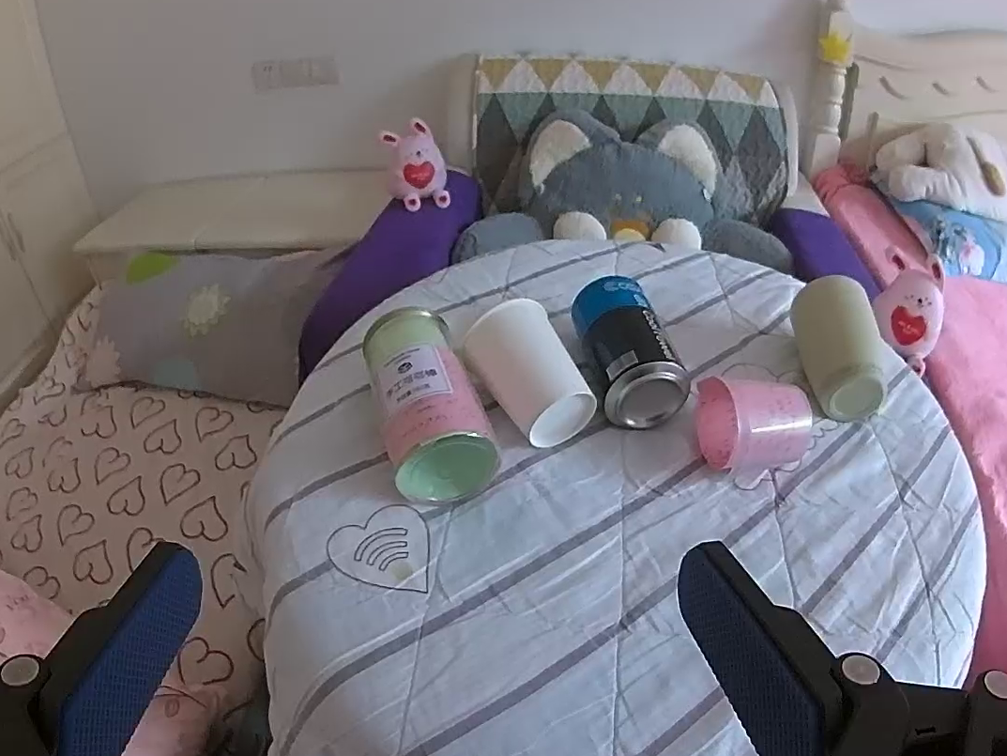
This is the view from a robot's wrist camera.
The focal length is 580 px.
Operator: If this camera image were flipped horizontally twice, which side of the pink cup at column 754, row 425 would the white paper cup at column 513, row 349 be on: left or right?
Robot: left
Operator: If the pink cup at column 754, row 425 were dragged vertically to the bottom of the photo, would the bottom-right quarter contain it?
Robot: yes
